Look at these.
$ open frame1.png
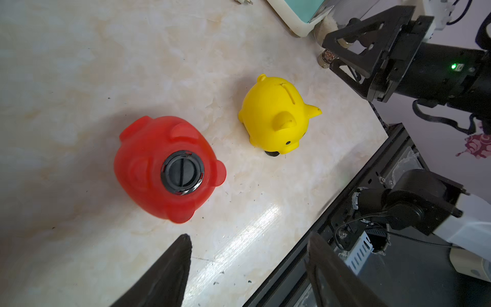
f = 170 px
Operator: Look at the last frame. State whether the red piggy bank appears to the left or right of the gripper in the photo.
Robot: left
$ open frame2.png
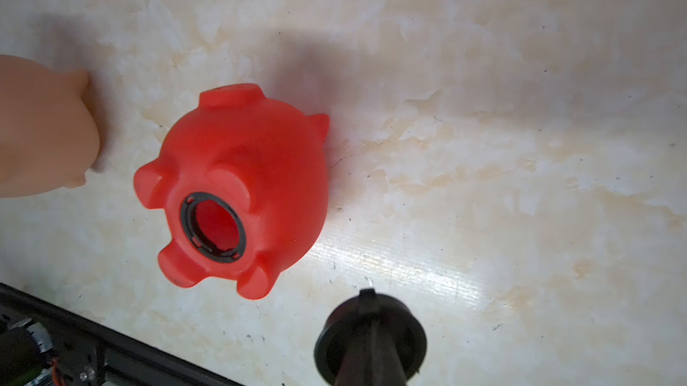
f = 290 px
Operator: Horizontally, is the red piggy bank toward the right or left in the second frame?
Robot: left
